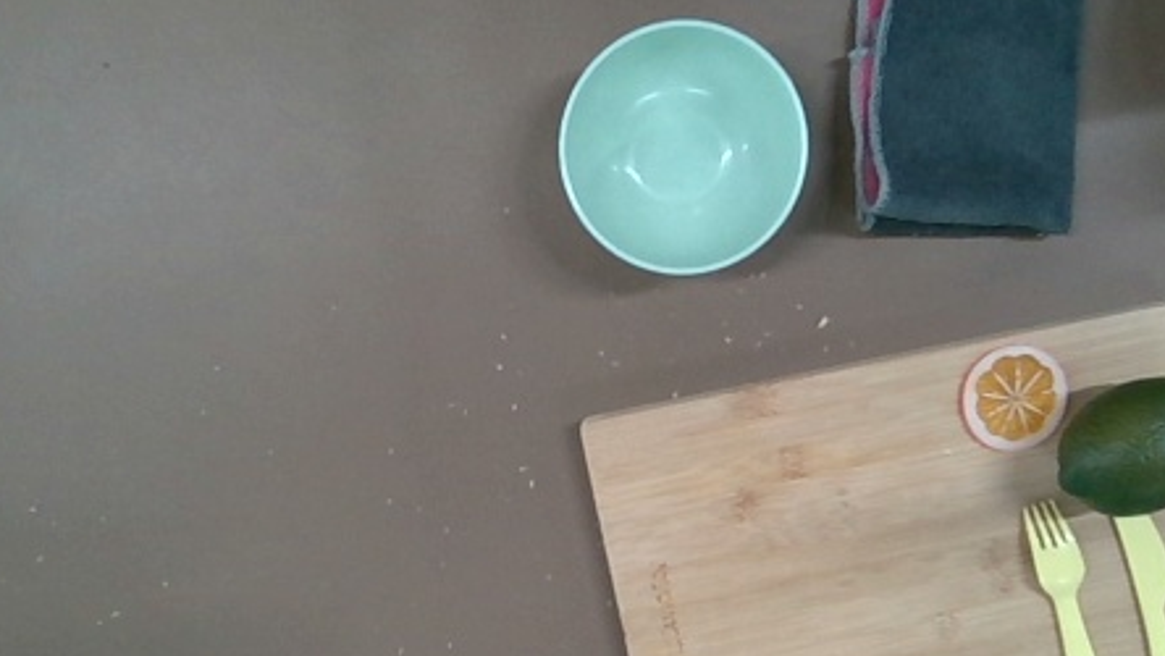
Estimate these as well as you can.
Q1. If the image centre were the origin and the x-axis pointed left, would the dark cloth @ (969, 93)'s x value be positive or negative?
A1. Negative.

Q2. Pushing the yellow fork @ (1063, 615) from its right side in the image, would it travel toward the edge or the middle of the photo?
A2. The middle.

Q3. A crop window starts centred on the image; to bring it closer to the dark cloth @ (969, 93), should it slide left or right?
A3. Right.

Q4. Which half of the picture would contain the orange slice @ (1014, 397), left or right, after a flip that keeps the left and right edges where they are?
A4. Right.

Q5. If only the right half of the picture were kept, would the avocado @ (1142, 447) be cropped out?
A5. No.

